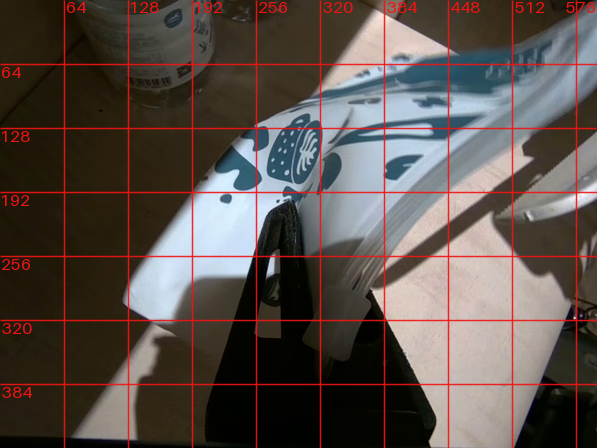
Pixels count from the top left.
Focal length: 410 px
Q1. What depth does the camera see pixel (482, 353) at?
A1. The depth is 230 millimetres.

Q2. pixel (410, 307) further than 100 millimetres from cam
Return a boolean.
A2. true

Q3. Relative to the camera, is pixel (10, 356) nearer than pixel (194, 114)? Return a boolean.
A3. true

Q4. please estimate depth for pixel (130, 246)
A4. Somewhere near 221 millimetres.

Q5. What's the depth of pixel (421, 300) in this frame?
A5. Maybe 234 millimetres.

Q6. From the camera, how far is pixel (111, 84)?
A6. Around 249 millimetres.

